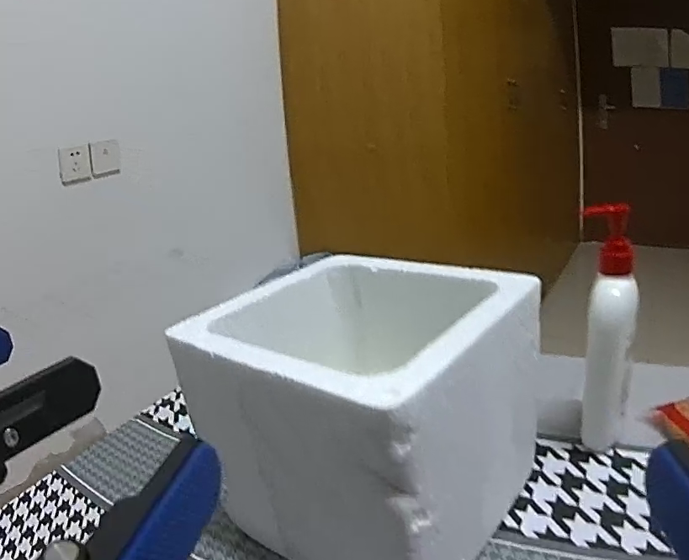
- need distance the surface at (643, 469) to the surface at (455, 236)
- About 121.9 centimeters
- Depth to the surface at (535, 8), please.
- About 218.3 centimeters
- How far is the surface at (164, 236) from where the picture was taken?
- About 134.2 centimeters
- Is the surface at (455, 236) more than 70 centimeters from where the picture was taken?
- Yes
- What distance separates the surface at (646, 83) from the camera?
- About 301.6 centimeters
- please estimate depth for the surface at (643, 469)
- About 33.7 centimeters
